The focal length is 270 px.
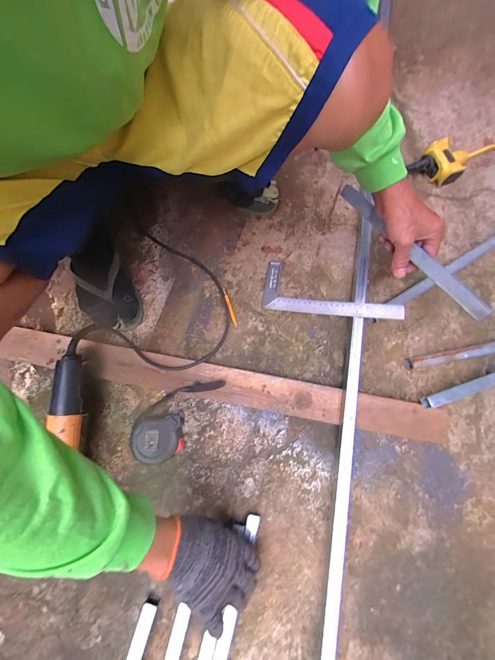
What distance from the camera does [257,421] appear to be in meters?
0.488

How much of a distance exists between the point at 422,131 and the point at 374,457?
727mm

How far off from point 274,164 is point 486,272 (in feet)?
1.669

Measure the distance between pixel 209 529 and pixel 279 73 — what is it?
1.674 feet

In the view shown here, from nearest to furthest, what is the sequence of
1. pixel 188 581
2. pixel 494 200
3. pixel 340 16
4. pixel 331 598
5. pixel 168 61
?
1. pixel 340 16
2. pixel 168 61
3. pixel 188 581
4. pixel 331 598
5. pixel 494 200

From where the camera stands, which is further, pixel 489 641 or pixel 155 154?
pixel 489 641

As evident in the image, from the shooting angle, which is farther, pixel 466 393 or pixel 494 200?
pixel 494 200

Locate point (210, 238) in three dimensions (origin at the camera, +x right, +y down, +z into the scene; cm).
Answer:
(-7.8, -19.2, 57.7)

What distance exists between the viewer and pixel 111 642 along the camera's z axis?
1.365ft

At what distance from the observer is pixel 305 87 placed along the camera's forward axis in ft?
0.755

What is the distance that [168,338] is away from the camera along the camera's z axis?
528mm

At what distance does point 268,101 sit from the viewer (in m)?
0.251

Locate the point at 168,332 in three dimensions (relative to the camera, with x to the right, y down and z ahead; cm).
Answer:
(-15.3, 0.4, 53.1)

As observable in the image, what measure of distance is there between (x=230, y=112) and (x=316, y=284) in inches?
13.41

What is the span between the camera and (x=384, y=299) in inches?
21.49

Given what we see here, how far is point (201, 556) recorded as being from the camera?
343 mm

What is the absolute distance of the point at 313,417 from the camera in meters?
0.471

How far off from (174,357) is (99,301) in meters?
0.182

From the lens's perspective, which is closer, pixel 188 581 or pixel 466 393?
pixel 188 581

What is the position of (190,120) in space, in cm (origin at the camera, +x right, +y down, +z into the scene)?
(-6.6, -24.3, 32.0)

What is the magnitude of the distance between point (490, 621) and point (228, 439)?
0.474 metres

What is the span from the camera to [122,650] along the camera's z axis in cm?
41.1

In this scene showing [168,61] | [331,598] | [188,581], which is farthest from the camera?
[331,598]
